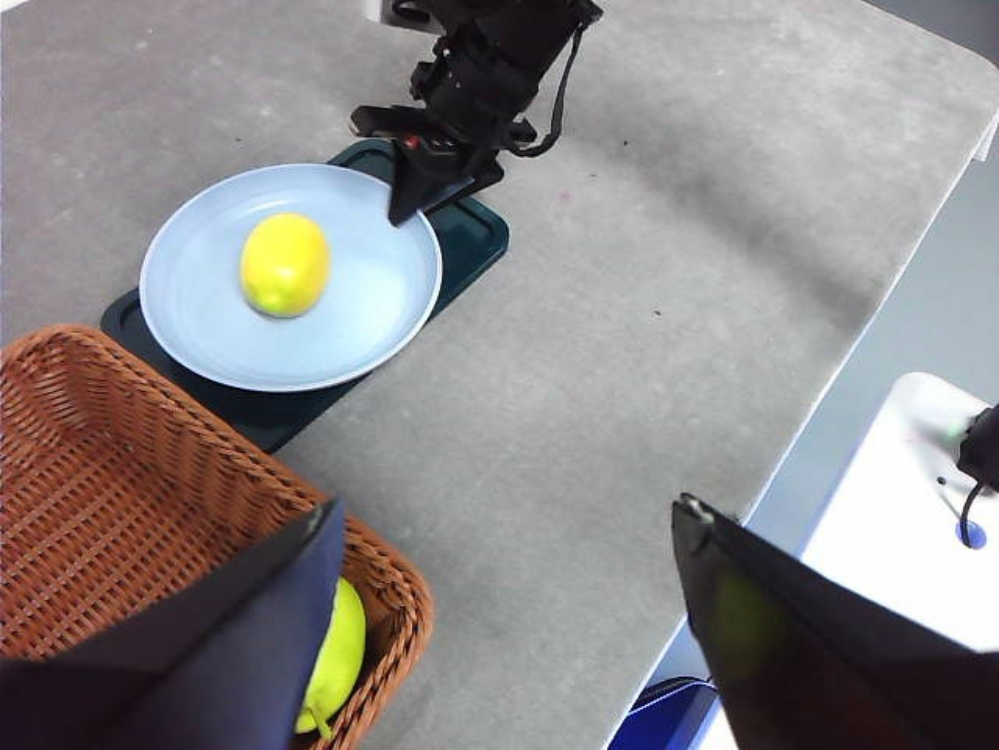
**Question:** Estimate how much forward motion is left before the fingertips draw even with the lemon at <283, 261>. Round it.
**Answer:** About 0.36 meters

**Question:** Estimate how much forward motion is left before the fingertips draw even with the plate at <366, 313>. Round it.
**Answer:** About 0.39 meters

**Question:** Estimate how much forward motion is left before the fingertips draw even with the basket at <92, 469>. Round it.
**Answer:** About 0.28 meters

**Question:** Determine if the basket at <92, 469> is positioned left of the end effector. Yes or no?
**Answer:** Yes

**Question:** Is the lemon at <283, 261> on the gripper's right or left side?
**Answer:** Left

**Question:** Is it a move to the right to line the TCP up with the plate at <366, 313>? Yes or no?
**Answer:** No

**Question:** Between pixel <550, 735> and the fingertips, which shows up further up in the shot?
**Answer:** The fingertips

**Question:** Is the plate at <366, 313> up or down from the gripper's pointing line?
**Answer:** Down

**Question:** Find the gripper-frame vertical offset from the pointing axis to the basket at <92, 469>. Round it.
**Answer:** Down: 0.13 meters

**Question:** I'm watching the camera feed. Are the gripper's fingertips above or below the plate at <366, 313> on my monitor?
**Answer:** Below

